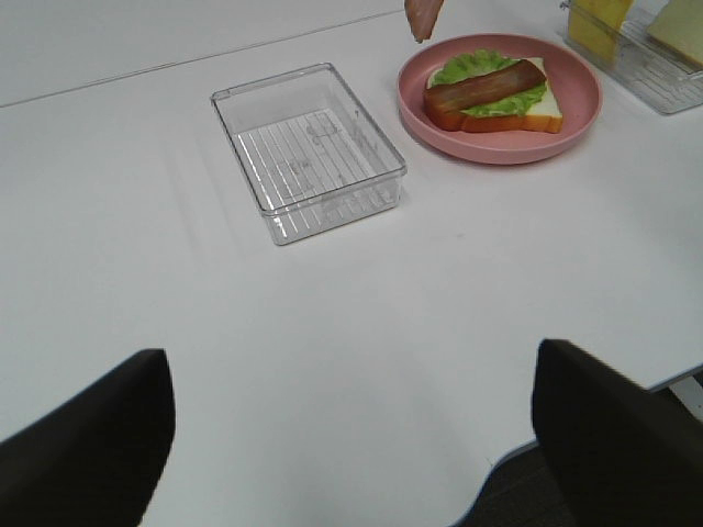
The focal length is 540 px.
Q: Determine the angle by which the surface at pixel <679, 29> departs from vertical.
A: 21 deg.
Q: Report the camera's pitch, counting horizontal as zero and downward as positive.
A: 51 deg.
